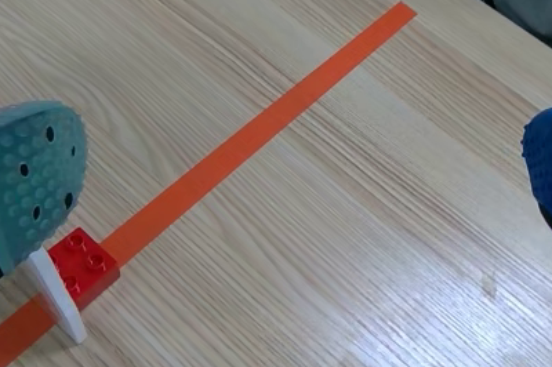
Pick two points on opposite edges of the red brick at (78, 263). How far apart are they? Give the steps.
True size ≈ 3.5 cm
Edges: (59, 242), (102, 290)
Size in the image = √((102 - 59)² + (290 - 242)²) = 64 px
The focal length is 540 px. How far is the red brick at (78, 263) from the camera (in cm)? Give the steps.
Distance = focal length × true size / size in the image = 540 × 3.5 / 64 = 29.5 cm
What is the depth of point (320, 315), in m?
0.32
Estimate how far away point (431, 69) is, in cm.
44.2
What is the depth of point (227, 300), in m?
0.31
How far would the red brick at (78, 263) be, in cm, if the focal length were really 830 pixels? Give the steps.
Distance = focal length × true size / size in the image = 830 × 3.5 / 64 = 45.4 cm
